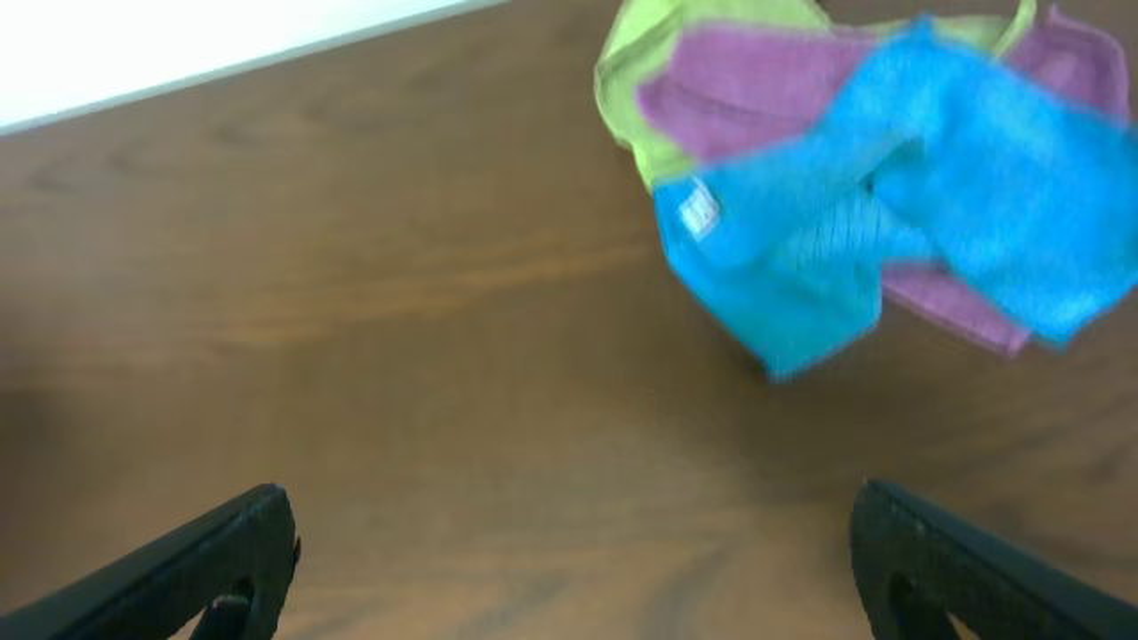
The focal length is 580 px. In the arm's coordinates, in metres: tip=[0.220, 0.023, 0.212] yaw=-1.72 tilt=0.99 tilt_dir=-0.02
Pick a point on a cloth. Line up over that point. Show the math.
Cloth: at (950, 159)
Spot straight below the gripper: (653, 622)
Error right in the image ≈ 0.199 m
Error up in the image ≈ 0.244 m
Image right, in the arm's axes = (cos(yaw), sin(yaw)) = (cos(-1.72), sin(-1.72)) = (-0.149, -0.989)
Image up, in the arm's axes = (-sin(yaw), cos(yaw)) = (0.989, -0.149)
Move = error right × image right + error up × image up = 0.199 × (-0.149, -0.989) + 0.244 × (0.989, -0.149) = (0.212, -0.233) m
Target = tip + move = (0.220, 0.023) + (0.212, -0.233) = (0.432, -0.210) m
Length of the move = √(0.212² + (-0.233)²) = 0.315 m
Lined up before the move (within 0.02 m)? 0.315 ≥ 0.02, so no
